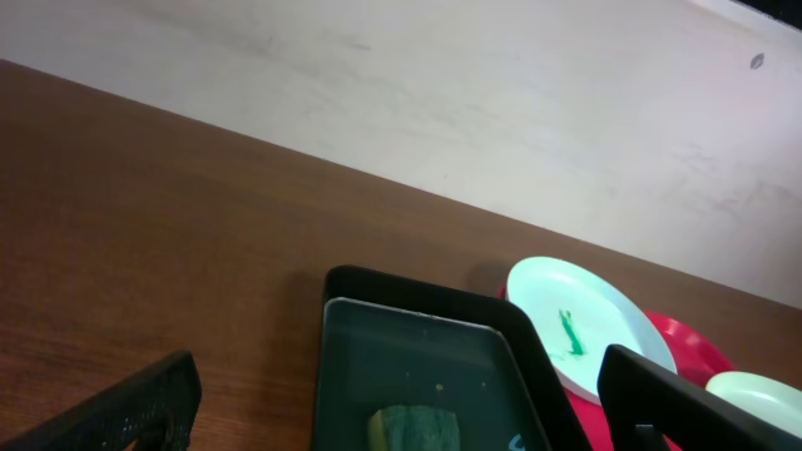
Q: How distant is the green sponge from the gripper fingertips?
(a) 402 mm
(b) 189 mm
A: (b) 189 mm
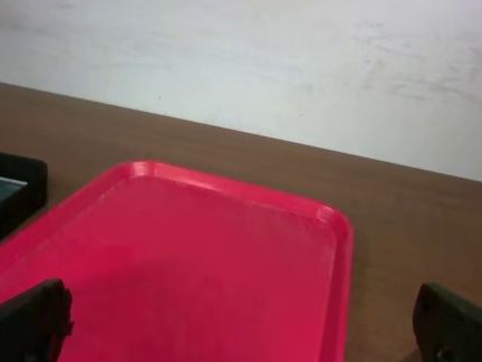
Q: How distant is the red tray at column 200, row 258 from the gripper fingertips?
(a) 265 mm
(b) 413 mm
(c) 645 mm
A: (a) 265 mm
